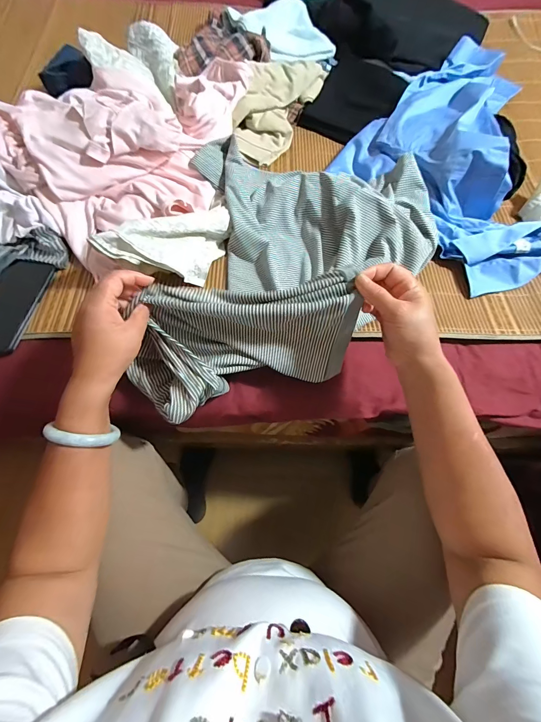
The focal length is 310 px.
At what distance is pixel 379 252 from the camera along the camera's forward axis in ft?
1.675

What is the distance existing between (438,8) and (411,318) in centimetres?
90.7

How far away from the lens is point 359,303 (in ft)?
1.232

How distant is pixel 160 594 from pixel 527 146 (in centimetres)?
107.8

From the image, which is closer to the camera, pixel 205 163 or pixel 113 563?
pixel 113 563

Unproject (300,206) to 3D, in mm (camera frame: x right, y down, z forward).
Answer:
(54, -277, 553)

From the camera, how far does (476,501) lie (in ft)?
1.023

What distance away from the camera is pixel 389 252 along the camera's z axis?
50.6cm

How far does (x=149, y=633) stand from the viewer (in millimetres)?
382

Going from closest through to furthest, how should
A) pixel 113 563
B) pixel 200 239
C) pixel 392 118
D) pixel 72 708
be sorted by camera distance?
1. pixel 72 708
2. pixel 113 563
3. pixel 200 239
4. pixel 392 118

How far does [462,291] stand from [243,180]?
1.383ft

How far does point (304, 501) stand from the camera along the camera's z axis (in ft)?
2.598

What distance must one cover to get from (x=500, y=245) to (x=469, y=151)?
16.2 cm

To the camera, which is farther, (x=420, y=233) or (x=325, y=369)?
(x=420, y=233)

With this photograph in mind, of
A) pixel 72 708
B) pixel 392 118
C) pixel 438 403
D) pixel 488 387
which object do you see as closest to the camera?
pixel 72 708

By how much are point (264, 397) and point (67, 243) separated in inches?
16.20

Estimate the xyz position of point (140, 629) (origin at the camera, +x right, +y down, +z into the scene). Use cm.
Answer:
(-15.9, 32.8, 37.6)

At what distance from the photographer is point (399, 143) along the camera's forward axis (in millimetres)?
571

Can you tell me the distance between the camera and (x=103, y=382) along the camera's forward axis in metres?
0.326

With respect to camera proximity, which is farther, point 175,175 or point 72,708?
point 175,175

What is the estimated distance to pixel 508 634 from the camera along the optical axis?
0.234 m

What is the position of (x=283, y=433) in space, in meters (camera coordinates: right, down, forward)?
(0.025, 0.138, 0.587)

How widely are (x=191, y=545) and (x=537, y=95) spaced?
1.222m
